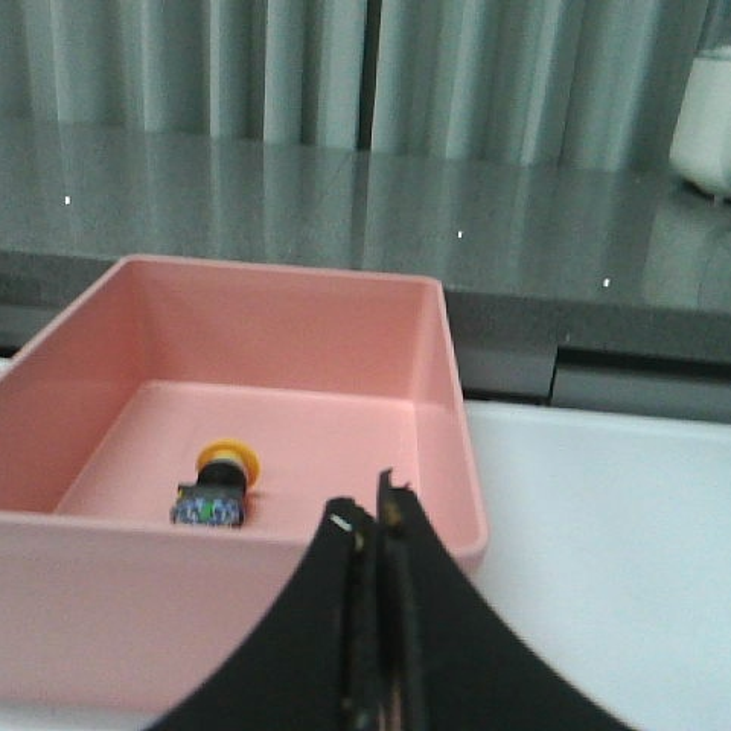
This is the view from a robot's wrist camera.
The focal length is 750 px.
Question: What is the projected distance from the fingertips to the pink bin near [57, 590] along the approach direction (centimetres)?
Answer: 14.5

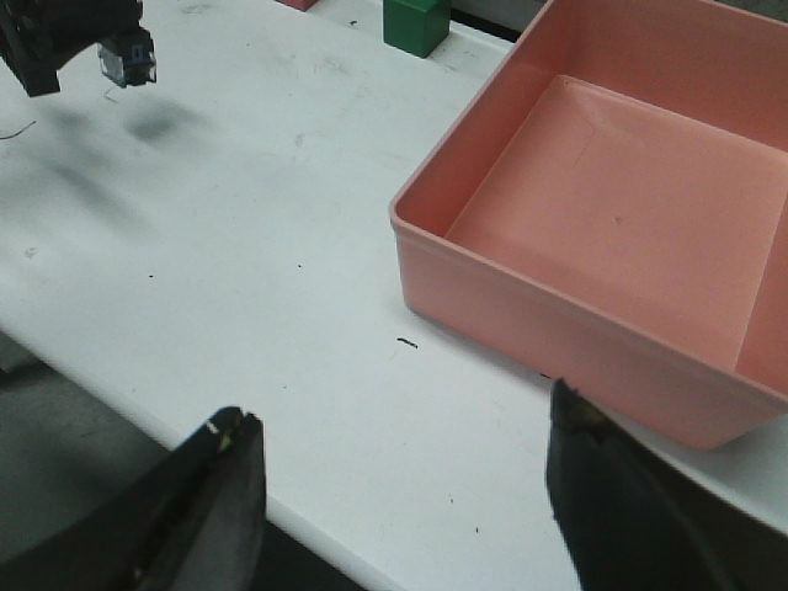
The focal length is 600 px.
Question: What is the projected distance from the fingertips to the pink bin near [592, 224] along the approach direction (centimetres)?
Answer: 36.1

